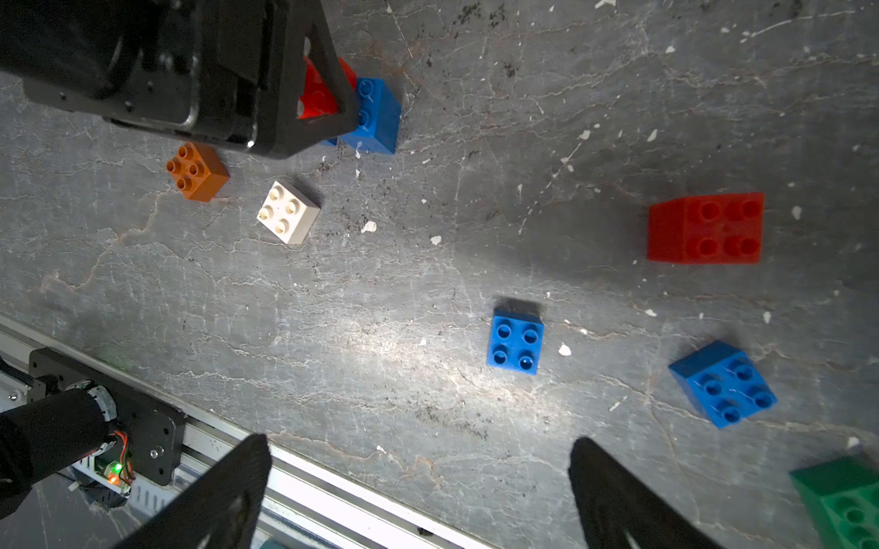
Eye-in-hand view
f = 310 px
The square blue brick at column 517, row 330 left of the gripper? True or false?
false
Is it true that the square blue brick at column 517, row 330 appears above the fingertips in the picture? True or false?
true
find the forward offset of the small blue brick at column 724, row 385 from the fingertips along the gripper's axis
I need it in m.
0.066 metres
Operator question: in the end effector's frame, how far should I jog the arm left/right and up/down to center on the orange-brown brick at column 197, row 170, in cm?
17.4 centimetres to the left; 5.0 centimetres up
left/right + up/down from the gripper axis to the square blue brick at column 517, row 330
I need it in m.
0.058 metres to the right; 0.028 metres down
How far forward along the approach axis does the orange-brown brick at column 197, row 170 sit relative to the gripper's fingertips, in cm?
17.9 centimetres
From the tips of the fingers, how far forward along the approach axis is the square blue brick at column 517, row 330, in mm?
97 millimetres
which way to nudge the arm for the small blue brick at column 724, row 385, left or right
right
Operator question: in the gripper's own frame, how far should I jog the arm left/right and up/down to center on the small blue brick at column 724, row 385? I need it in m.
0.166 metres to the right; 0.040 metres down
